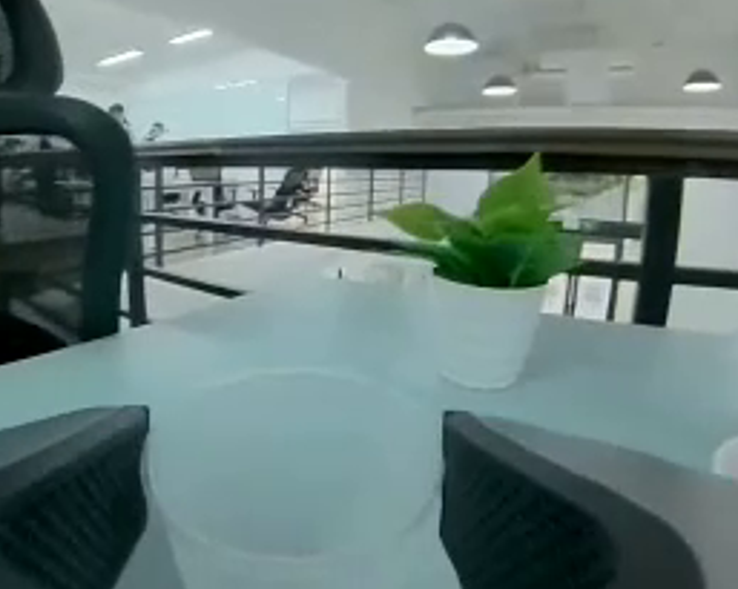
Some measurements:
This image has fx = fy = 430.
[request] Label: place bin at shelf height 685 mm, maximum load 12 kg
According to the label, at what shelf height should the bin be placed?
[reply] 685 mm
[request] Which of the surface at <506, 76> and the small potted plant @ <495, 268> is at the front, depth-wise?
[reply] the small potted plant @ <495, 268>
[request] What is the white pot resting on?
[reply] The pale tabletop
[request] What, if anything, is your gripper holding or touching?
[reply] My gripper's fingers are open around a clear, round-rimmed container, but I can't tell whether they are touching it.
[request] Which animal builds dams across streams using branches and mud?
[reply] Beavers build dams across streams using branches and mud.
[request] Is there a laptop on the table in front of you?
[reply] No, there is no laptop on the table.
[request] how far away is the surface at <578, 104> from the camera in this shot
[reply] 19.0 feet
